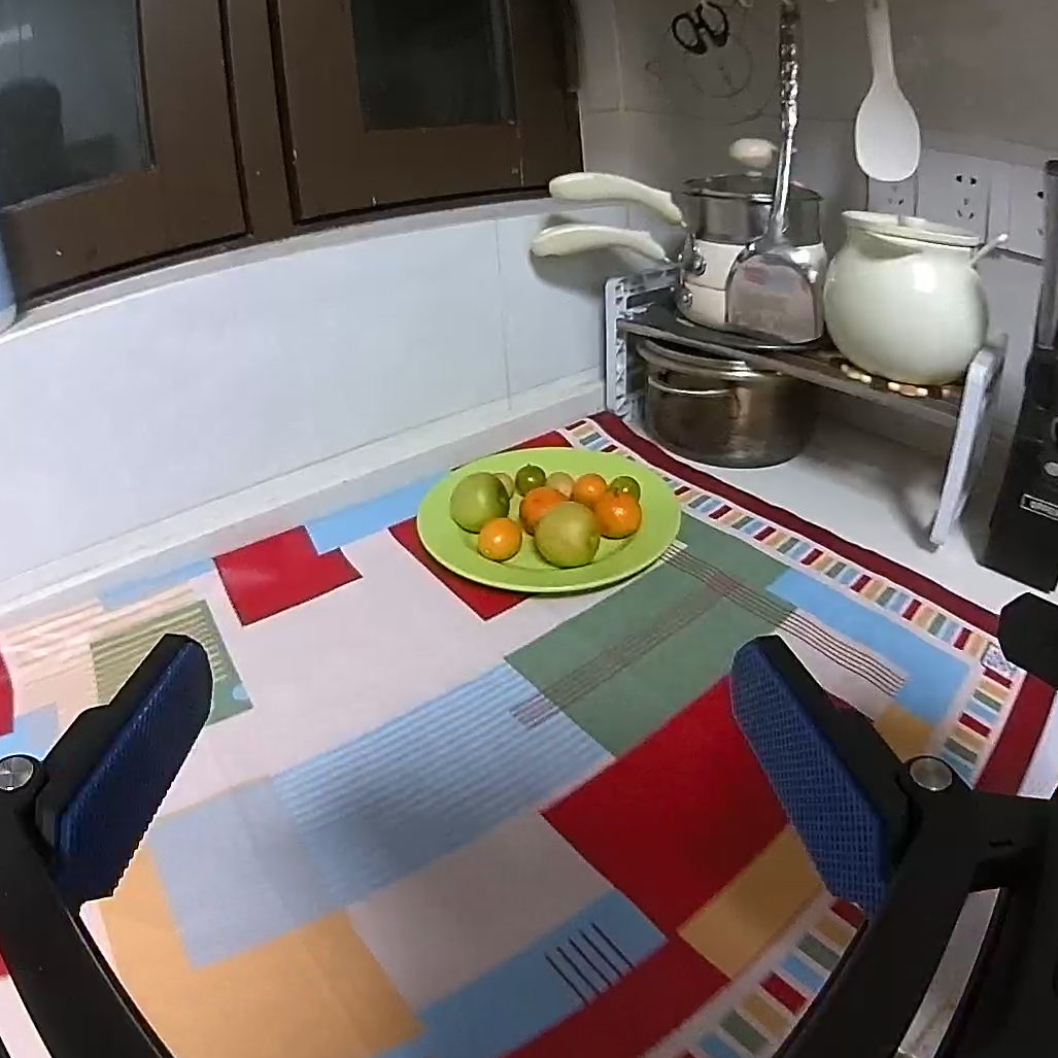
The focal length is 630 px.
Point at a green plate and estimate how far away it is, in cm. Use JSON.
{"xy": [446, 543], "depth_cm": 50.5}
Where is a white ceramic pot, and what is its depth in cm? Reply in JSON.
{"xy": [903, 301], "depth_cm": 39.3}
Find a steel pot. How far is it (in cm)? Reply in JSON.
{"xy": [726, 413], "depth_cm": 57.6}
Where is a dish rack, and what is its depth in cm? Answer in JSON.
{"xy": [635, 301], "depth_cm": 66.1}
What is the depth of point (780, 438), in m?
0.582
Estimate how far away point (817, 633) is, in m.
0.383
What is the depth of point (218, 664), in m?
0.412
